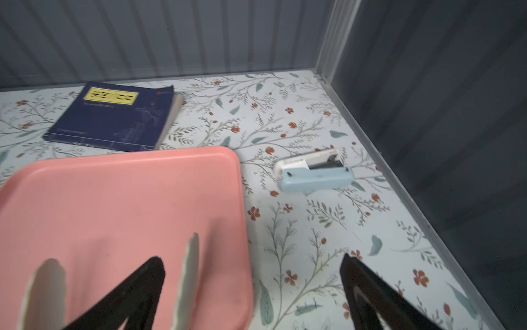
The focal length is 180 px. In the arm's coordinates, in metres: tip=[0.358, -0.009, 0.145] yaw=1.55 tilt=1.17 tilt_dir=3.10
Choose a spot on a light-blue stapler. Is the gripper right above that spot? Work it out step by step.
Light-blue stapler: pixel (313, 171)
Where the gripper would land: (251, 298)
Gap right in the picture: about 0.079 m
Gap up in the picture: about 0.131 m
Picture right, in the arm's axes = (cos(yaw), sin(yaw)) = (cos(1.55), sin(1.55)) = (0.021, 1.000)
Picture up, in the arm's axes = (-sin(yaw), cos(yaw)) = (-1.000, 0.021)
Move = gap right * picture right + gap up * picture up = 0.079 * (0.021, 1.000) + 0.131 * (-1.000, 0.021) = (-0.129, 0.082) m
New position = tip + move = (0.358, -0.009) + (-0.129, 0.082) = (0.229, 0.073) m
Length of the move = sqrt((-0.129)^2 + 0.082^2) = 0.153 m
Lined up (within 0.02 m)? 0.153 >= 0.02, so no
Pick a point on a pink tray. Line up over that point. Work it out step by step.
Pink tray: pixel (101, 212)
Where the gripper would land: (251, 298)
Gap right in the picture: about -0.187 m
Gap up in the picture: about 0.080 m
Picture right, in the arm's axes = (cos(yaw), sin(yaw)) = (cos(1.55), sin(1.55)) = (0.021, 1.000)
Picture up, in the arm's axes = (-sin(yaw), cos(yaw)) = (-1.000, 0.021)
Move = gap right * picture right + gap up * picture up = -0.187 * (0.021, 1.000) + 0.080 * (-1.000, 0.021) = (-0.084, -0.185) m
New position = tip + move = (0.358, -0.009) + (-0.084, -0.185) = (0.274, -0.194) m
Length of the move = sqrt((-0.084)^2 + (-0.185)^2) = 0.203 m
Lined up before moving (within 0.02 m)? 0.203 >= 0.02, so no
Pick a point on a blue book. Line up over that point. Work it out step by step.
Blue book: pixel (116, 117)
Where the gripper would land: (251, 298)
Gap right in the picture: about -0.236 m
Gap up in the picture: about 0.233 m
Picture right, in the arm's axes = (cos(yaw), sin(yaw)) = (cos(1.55), sin(1.55)) = (0.021, 1.000)
Picture up, in the arm's axes = (-sin(yaw), cos(yaw)) = (-1.000, 0.021)
Move = gap right * picture right + gap up * picture up = -0.236 * (0.021, 1.000) + 0.233 * (-1.000, 0.021) = (-0.238, -0.231) m
New position = tip + move = (0.358, -0.009) + (-0.238, -0.231) = (0.120, -0.240) m
Length of the move = sqrt((-0.238)^2 + (-0.231)^2) = 0.332 m
Lined up before moving (within 0.02 m)? 0.332 >= 0.02, so no
